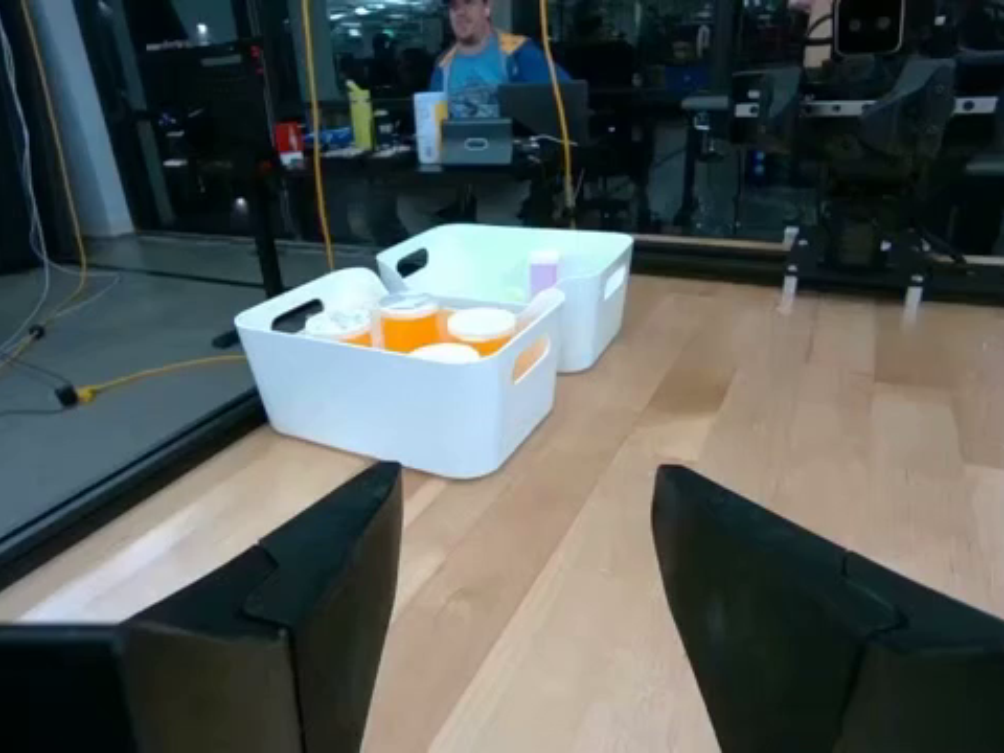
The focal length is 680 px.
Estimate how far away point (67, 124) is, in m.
4.253
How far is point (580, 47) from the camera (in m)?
2.713
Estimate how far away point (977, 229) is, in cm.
87.6
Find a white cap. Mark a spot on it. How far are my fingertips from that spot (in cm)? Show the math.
Where the fingertips would meet: pixel (533, 500), depth ≈ 11.0 cm
White cap: pixel (475, 325), depth ≈ 46.7 cm
Ahead = object depth - fingertip depth = 46.7 - 11.0 = 35.7 cm
Right of the fingertips ≈ -0.7 cm
Down from the fingertips ≈ -5.8 cm
Distance = √(ahead² + right² + down²) = √(35.7² + (-0.7)² + (-5.8)²) = 36.2 cm
